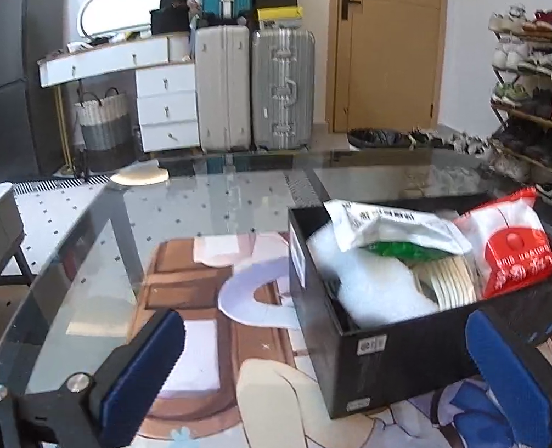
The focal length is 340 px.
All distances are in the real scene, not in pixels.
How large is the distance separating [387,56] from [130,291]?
97.16 inches

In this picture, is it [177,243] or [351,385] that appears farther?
[177,243]

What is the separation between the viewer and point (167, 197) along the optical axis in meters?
0.442

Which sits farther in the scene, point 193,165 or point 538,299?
point 193,165

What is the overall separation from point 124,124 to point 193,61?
578 millimetres

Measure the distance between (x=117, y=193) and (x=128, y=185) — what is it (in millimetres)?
31

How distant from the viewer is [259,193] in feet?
1.450

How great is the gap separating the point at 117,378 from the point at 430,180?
1.685 feet

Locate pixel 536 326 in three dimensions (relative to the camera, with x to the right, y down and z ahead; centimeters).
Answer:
(16.6, 7.0, 16.3)

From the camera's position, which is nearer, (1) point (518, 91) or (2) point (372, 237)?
(2) point (372, 237)

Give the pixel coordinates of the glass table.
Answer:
[71,285]

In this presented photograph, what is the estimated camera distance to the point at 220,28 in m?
1.557

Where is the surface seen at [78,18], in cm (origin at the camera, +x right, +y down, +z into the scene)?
(-138.3, -131.3, 165.1)

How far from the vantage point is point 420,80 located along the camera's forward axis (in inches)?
89.43

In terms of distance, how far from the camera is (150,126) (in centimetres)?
178.1

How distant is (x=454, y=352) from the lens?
15.1 cm

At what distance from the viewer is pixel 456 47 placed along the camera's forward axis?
2007 mm

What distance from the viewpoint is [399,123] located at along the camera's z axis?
2.434 meters

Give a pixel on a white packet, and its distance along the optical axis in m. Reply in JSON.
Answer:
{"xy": [383, 225], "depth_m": 0.168}
